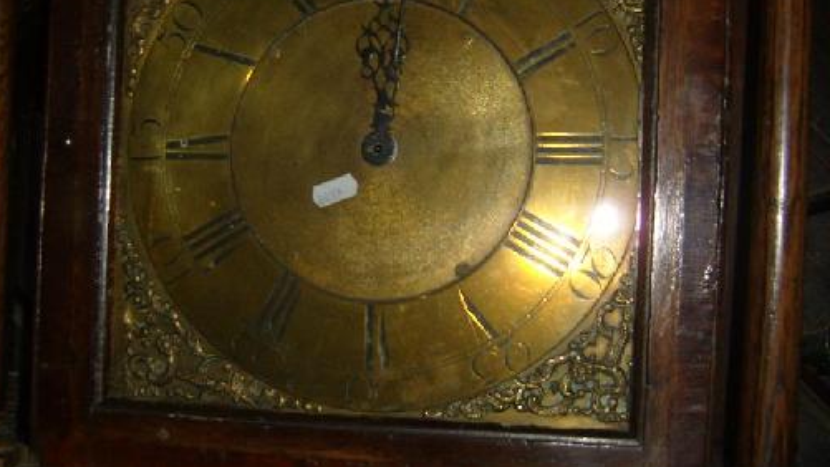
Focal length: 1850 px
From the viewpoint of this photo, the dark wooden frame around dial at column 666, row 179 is 100 centimeters away.
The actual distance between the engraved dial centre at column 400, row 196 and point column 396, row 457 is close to 14 centimeters.
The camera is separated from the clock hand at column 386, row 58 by 103 centimeters.
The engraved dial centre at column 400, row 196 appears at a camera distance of 102 centimeters.
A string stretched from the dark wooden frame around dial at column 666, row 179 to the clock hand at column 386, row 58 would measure 17 centimeters.
